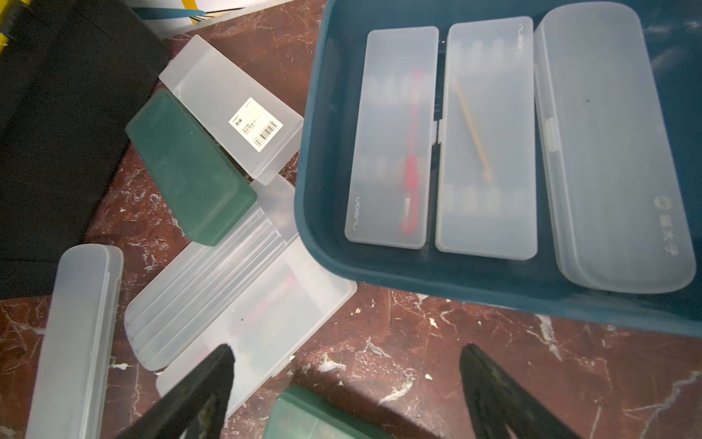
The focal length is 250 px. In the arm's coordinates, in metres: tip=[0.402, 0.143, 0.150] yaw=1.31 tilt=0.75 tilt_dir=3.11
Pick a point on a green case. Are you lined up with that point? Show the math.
Green case: pixel (208, 194)
Going straight down, the gripper lands at: (375, 318)
Offset right in the picture ~ -0.150 m
Offset up in the picture ~ 0.102 m
Picture right, in the arm's axes = (cos(yaw), sin(yaw)) = (cos(1.31), sin(1.31)) = (0.258, 0.966)
Picture up, in the arm's axes = (-sin(yaw), cos(yaw)) = (-0.966, 0.258)
Move = offset right * picture right + offset up * picture up = -0.150 * (0.258, 0.966) + 0.102 * (-0.966, 0.258) = (-0.137, -0.119) m
New position = tip + move = (0.402, 0.143) + (-0.137, -0.119) = (0.265, 0.024) m
Length of the move = sqrt((-0.137)**2 + (-0.119)**2) = 0.181 m
Lined up (within 0.02 m)? 0.181 >= 0.02, so no
